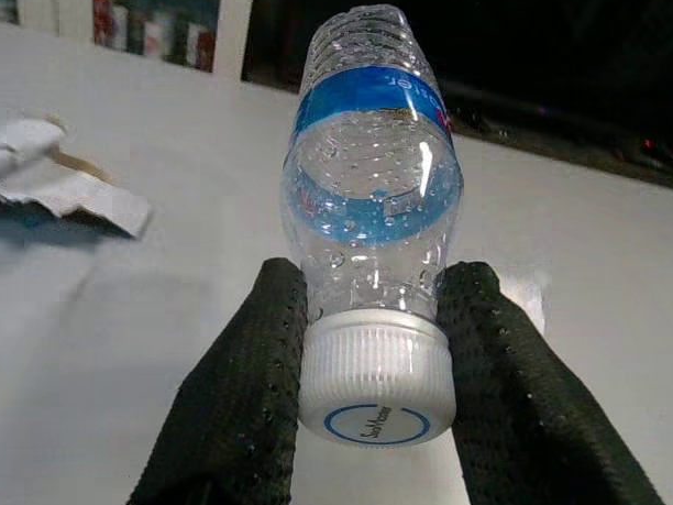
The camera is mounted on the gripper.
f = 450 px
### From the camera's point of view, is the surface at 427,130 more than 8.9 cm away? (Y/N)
Y

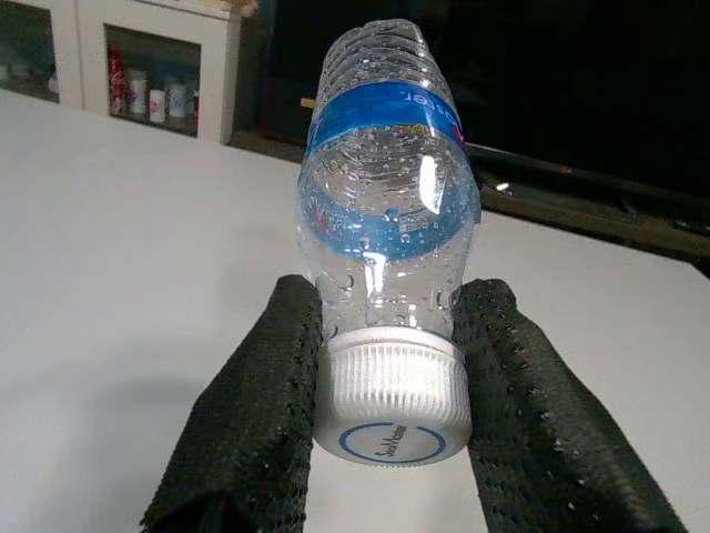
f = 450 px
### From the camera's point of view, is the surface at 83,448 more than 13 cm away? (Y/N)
Y

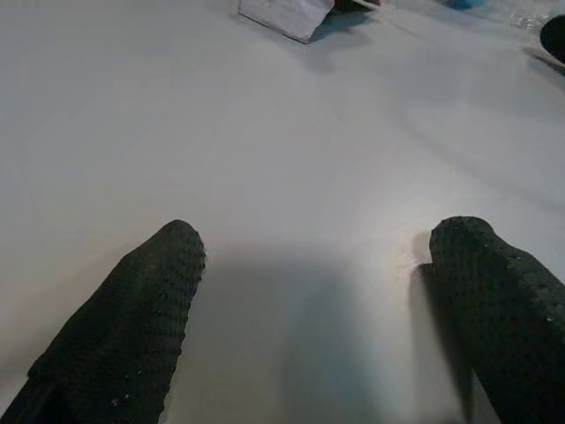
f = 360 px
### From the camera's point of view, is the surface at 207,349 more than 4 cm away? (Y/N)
Y

